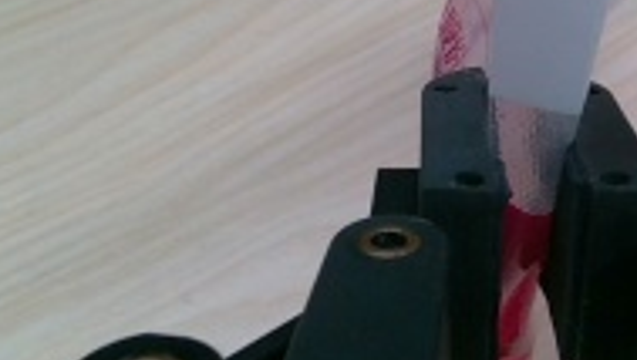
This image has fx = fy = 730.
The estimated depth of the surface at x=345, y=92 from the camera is 0.242 m.
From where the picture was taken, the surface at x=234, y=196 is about 0.222 m away.
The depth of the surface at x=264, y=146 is 0.233 m.
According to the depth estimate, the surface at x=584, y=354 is 0.082 m from the camera.
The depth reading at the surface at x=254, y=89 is 0.249 m.
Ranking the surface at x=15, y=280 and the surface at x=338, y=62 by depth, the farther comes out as the surface at x=338, y=62.
